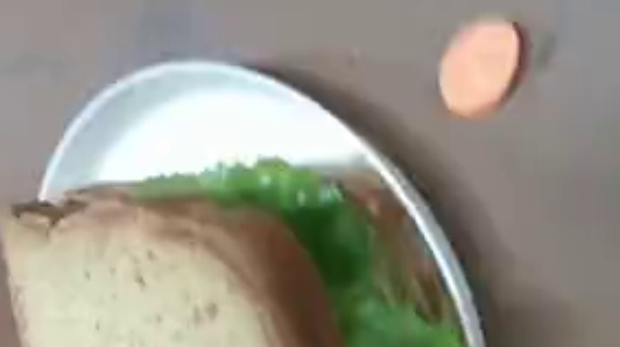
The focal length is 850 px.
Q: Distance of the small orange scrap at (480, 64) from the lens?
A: About 20.6 centimeters from the camera.
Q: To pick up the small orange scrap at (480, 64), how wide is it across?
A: My estimate is 2.1 centimeters.
